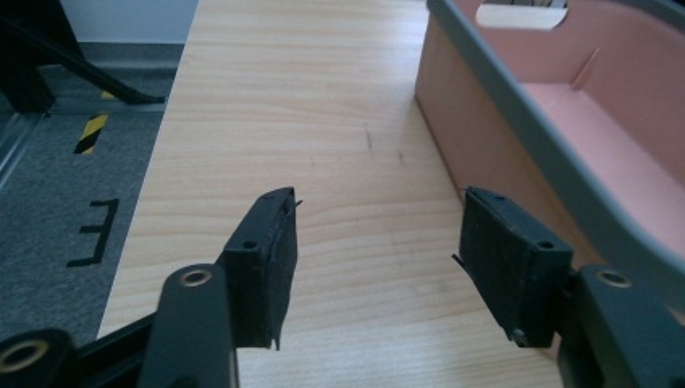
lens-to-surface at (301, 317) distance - 6.7 in
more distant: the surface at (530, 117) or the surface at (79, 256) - The surface at (79, 256)
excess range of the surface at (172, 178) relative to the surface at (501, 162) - 1.8 in
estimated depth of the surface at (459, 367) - 6.3 in
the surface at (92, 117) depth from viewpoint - 41.4 in
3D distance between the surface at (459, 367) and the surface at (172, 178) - 7.6 in
